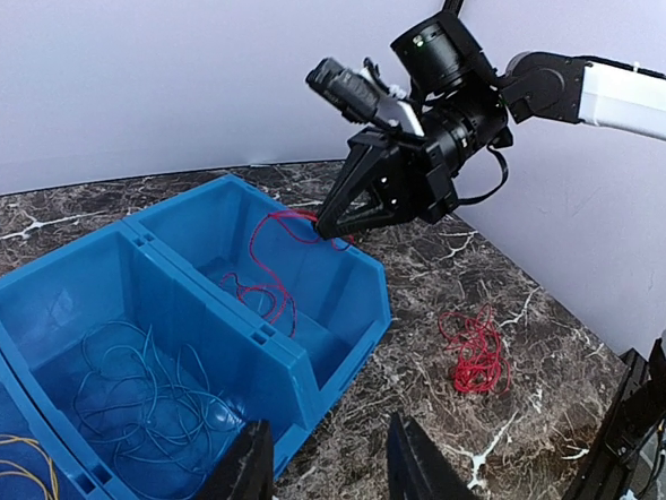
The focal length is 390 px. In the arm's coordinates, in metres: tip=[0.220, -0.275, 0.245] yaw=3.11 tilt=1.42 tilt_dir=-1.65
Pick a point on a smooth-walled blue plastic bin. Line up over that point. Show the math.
Smooth-walled blue plastic bin: pixel (141, 370)
Spot straight below the gripper: below the image
Gap right in the image ≈ -0.113 m
Gap up in the image ≈ 0.148 m
Image right, in the arm's axes = (cos(yaw), sin(yaw)) = (cos(3.11), sin(3.11)) = (-1.000, 0.032)
Image up, in the arm's axes = (-sin(yaw), cos(yaw)) = (-0.032, -1.000)
Move = gap right × image right + gap up × image up = -0.113 × (-1.000, 0.032) + 0.148 × (-0.032, -1.000) = (0.108, -0.152) m
Goal = tip + move = (0.220, -0.275) + (0.108, -0.152) = (0.328, -0.427) m
Length of the move = √(0.108² + (-0.152)²) = 0.186 m
Already lined up (within 0.02 m)? 0.186 ≥ 0.02, so no
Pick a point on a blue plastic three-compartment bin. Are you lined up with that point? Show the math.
Blue plastic three-compartment bin: pixel (123, 330)
Spot straight below the gripper: below the image
Gap right in the image ≈ -0.146 m
Gap up in the image ≈ 0.185 m
Image right, in the arm's axes = (cos(yaw), sin(yaw)) = (cos(3.11), sin(3.11)) = (-1.000, 0.032)
Image up, in the arm's axes = (-sin(yaw), cos(yaw)) = (-0.032, -1.000)
Move = gap right × image right + gap up × image up = -0.146 × (-1.000, 0.032) + 0.185 × (-0.032, -1.000) = (0.140, -0.190) m
Goal = tip + move = (0.220, -0.275) + (0.140, -0.190) = (0.360, -0.465) m
Length of the move = √(0.140² + (-0.190)²) = 0.236 m
Lined up (within 0.02 m)? 0.236 ≥ 0.02, so no
